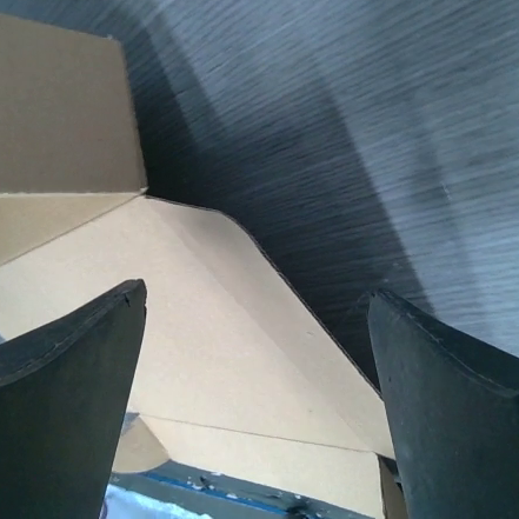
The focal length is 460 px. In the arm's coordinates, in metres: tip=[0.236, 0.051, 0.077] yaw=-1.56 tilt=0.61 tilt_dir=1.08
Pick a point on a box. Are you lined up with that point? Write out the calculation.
Box: at (15, 172)
Going straight down, the gripper lands at: (336, 207)
Error right in the image: about -0.075 m
Error up in the image: about 0.034 m
Image right, in the arm's axes = (cos(yaw), sin(yaw)) = (cos(-1.56), sin(-1.56)) = (0.011, -1.000)
Image up, in the arm's axes = (-sin(yaw), cos(yaw)) = (1.000, 0.011)
Move = error right * image right + error up * image up = -0.075 * (0.011, -1.000) + 0.034 * (1.000, 0.011) = (0.033, 0.075) m
Goal = tip + move = (0.236, 0.051) + (0.033, 0.075) = (0.269, 0.126) m
Length of the move = sqrt(0.033^2 + 0.075^2) = 0.082 m
Lined up (within 0.02 m)? 0.082 >= 0.02, so no
